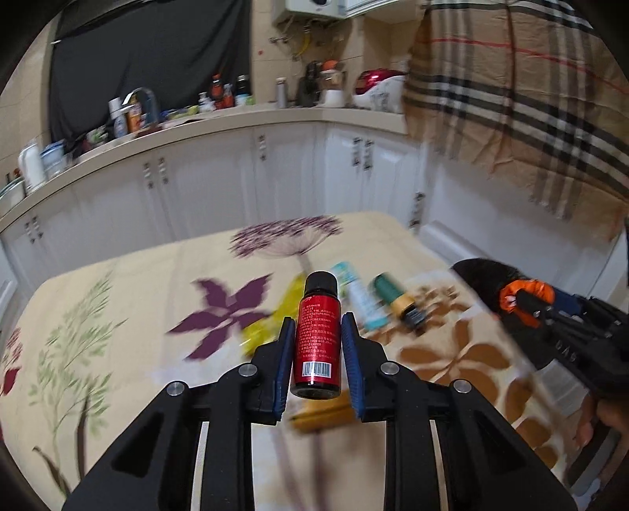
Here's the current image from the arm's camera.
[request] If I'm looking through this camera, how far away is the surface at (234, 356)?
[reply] 193 millimeters
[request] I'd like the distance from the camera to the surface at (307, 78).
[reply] 1101 millimeters
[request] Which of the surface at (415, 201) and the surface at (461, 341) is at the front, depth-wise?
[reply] the surface at (461, 341)
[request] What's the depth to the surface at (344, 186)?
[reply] 1035 millimeters
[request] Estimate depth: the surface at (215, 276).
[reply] 279 millimeters
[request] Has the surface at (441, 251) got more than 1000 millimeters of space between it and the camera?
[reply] no
